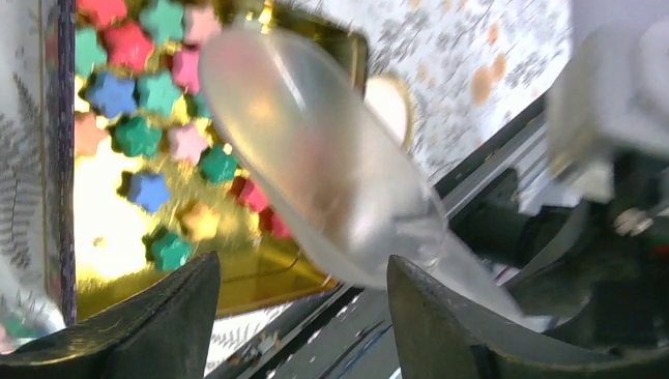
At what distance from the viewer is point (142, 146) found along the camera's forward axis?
0.747 ft

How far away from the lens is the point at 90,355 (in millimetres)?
62

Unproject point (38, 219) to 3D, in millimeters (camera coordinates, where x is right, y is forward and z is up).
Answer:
(-150, 215, -15)

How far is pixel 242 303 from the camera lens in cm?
29.1

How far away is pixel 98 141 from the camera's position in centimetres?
22.2

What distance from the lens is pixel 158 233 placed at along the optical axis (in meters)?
0.26

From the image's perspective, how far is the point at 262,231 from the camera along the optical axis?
31.1cm

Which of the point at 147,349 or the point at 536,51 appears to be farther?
the point at 536,51

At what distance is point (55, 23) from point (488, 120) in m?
0.44

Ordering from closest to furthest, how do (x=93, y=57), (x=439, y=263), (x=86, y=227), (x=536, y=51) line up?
(x=439, y=263), (x=93, y=57), (x=86, y=227), (x=536, y=51)

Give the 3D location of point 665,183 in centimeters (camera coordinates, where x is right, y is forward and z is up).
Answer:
(7.1, 9.9, 0.1)

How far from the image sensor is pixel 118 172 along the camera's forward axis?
23.8cm

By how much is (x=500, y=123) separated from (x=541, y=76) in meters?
0.11

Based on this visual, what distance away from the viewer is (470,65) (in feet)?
1.53

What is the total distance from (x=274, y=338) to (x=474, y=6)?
36.7 centimetres

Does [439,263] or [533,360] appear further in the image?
[439,263]

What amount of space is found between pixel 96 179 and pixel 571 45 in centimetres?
62.9

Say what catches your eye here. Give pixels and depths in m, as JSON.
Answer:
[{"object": "open gold tin", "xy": [116, 289], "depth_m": 0.247}]
